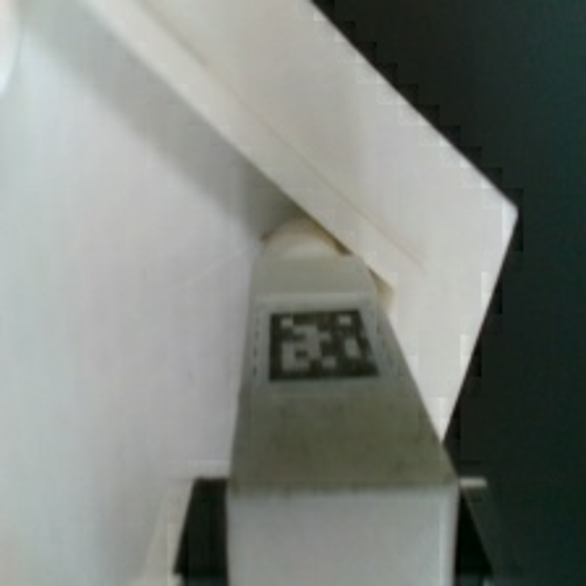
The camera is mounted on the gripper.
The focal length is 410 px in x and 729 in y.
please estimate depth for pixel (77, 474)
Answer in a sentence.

Seen from the camera, pixel (77, 474) lies at a depth of 14.8 cm.

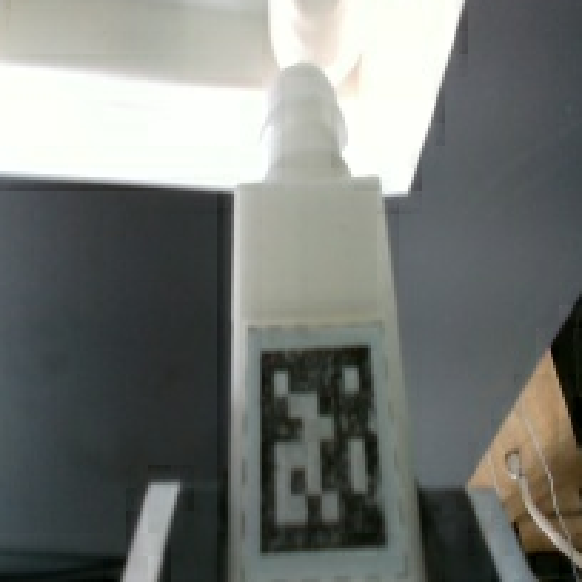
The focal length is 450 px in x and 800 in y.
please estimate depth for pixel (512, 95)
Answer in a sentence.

Seen from the camera, pixel (512, 95) lies at a depth of 21.2 cm.

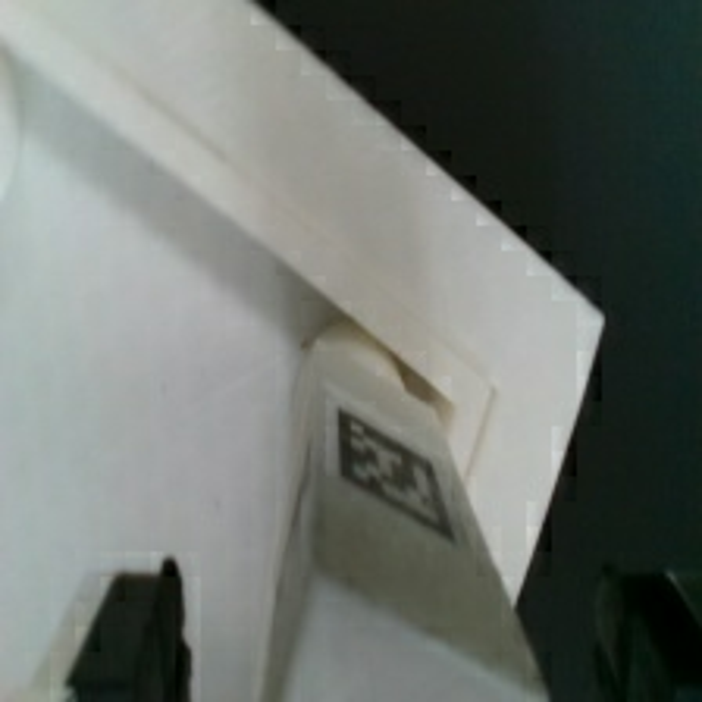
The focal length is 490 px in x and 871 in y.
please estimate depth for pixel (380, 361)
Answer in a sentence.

Seen from the camera, pixel (380, 361) lies at a depth of 12.1 cm.

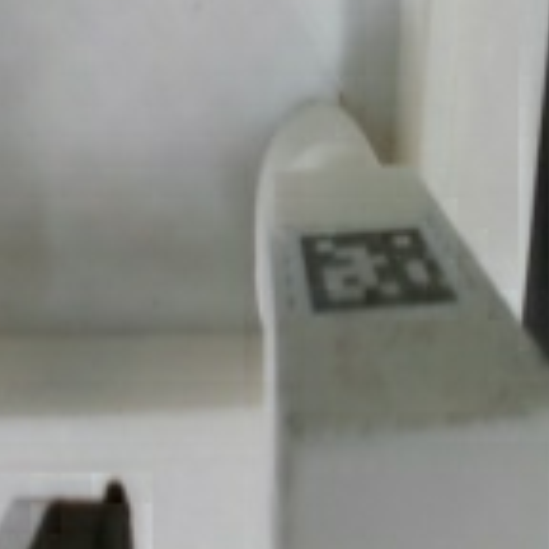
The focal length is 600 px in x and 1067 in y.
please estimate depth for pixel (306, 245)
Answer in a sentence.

Seen from the camera, pixel (306, 245) lies at a depth of 9.5 cm.

